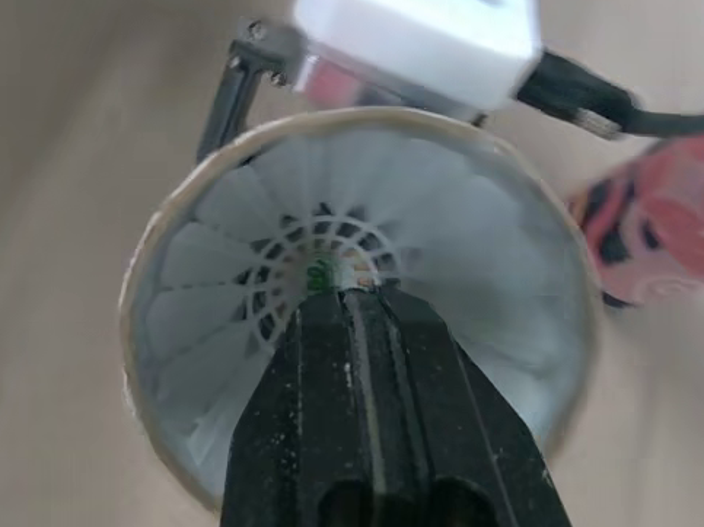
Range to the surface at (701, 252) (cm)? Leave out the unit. 22.7
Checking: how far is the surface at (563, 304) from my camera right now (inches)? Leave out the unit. 3.7
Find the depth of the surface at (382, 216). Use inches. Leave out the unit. 4.3
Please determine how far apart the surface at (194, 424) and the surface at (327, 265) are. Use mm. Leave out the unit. 41
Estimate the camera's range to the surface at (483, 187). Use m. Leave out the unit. 0.097
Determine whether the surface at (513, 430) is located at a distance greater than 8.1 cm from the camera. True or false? False
